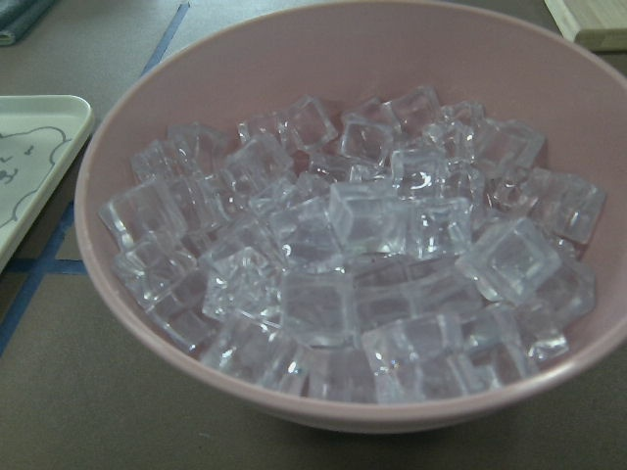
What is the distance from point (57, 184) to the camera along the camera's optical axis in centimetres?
29.4

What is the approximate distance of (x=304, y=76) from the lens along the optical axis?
238 mm

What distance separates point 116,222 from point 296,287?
6.7 cm

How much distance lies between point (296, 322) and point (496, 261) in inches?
2.79

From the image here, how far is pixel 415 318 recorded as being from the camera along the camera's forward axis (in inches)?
5.16

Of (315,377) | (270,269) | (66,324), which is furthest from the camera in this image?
(66,324)

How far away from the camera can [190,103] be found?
215 mm

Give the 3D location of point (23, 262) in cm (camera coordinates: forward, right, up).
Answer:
(26.0, -16.7, -1.4)

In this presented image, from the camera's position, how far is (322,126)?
0.239m

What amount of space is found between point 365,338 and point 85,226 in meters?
0.095

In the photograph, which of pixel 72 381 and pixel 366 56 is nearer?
pixel 72 381

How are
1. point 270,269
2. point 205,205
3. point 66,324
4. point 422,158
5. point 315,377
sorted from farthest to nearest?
point 66,324
point 422,158
point 205,205
point 270,269
point 315,377

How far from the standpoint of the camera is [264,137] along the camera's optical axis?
0.208m

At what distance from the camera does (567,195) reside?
0.178 meters

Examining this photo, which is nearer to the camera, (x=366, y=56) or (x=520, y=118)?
(x=520, y=118)

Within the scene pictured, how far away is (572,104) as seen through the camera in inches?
7.21

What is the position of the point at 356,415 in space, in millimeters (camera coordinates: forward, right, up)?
(101, 9, -39)

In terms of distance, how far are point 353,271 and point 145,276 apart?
0.070 metres

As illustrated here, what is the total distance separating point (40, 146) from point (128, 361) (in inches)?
7.77

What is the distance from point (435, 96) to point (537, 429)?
0.524 ft

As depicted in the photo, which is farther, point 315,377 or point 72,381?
point 72,381

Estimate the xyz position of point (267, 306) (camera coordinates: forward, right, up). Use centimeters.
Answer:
(14.6, -1.5, -2.2)

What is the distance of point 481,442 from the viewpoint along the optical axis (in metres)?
0.183
